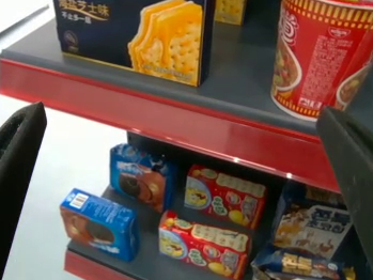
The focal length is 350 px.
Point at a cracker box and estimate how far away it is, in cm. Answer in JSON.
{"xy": [133, 14], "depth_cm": 28.1}
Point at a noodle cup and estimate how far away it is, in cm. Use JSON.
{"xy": [340, 35], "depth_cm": 22.0}
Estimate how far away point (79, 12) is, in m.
0.30
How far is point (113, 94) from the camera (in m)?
0.31
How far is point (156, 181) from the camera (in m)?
0.63
